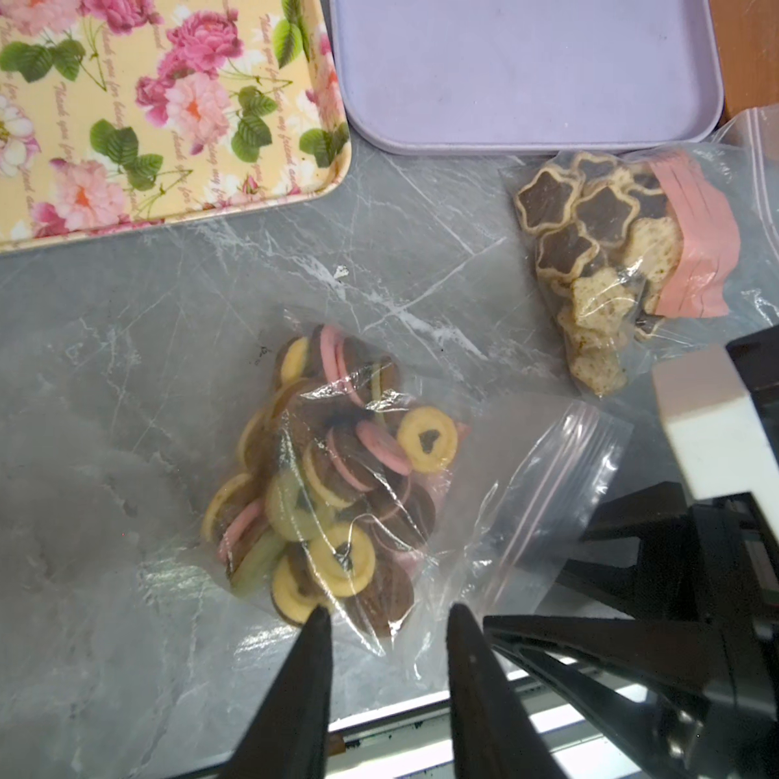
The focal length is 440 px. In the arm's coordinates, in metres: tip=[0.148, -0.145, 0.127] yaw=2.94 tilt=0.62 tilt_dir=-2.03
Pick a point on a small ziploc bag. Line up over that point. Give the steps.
Small ziploc bag: pixel (335, 526)
Where the gripper would land: (357, 545)
Error right in the image ≈ -0.009 m
Error up in the image ≈ 0.008 m
Image right, in the arm's axes = (cos(yaw), sin(yaw)) = (cos(2.94), sin(2.94)) = (-0.980, 0.200)
Image up, in the arm's axes = (-sin(yaw), cos(yaw)) = (-0.200, -0.980)
Move = error right × image right + error up × image up = -0.009 × (-0.980, 0.200) + 0.008 × (-0.200, -0.980) = (0.007, -0.010) m
Goal = tip + move = (0.148, -0.145) + (0.007, -0.010) = (0.155, -0.155) m
Distance to move = √(0.007² + (-0.010)²) = 0.012 m
Lined up already (within 0.02 m)? 0.012 < 0.02, so yes
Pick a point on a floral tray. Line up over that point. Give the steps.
Floral tray: pixel (23, 123)
Where the gripper would land: (357, 545)
Error right in the image ≈ -0.149 m
Error up in the image ≈ 0.175 m
Image right, in the arm's axes = (cos(yaw), sin(yaw)) = (cos(2.94), sin(2.94)) = (-0.980, 0.200)
Image up, in the arm's axes = (-sin(yaw), cos(yaw)) = (-0.200, -0.980)
Move = error right × image right + error up × image up = -0.149 × (-0.980, 0.200) + 0.175 × (-0.200, -0.980) = (0.111, -0.201) m
Goal = tip + move = (0.148, -0.145) + (0.111, -0.201) = (0.259, -0.346) m
Distance to move = √(0.111² + (-0.201)²) = 0.230 m
Lined up already (within 0.02 m)? 0.230 ≥ 0.02, so no
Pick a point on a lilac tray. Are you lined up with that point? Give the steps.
Lilac tray: pixel (465, 76)
Where the gripper would land: (357, 545)
Error right in the image ≈ 0.061 m
Error up in the image ≈ 0.224 m
Image right, in the arm's axes = (cos(yaw), sin(yaw)) = (cos(2.94), sin(2.94)) = (-0.980, 0.200)
Image up, in the arm's axes = (-sin(yaw), cos(yaw)) = (-0.200, -0.980)
Move = error right × image right + error up × image up = 0.061 × (-0.980, 0.200) + 0.224 × (-0.200, -0.980) = (-0.105, -0.207) m
Goal = tip + move = (0.148, -0.145) + (-0.105, -0.207) = (0.043, -0.352) m
Distance to move = √((-0.105)² + (-0.207)²) = 0.232 m
Lined up (within 0.02 m)? 0.232 ≥ 0.02, so no
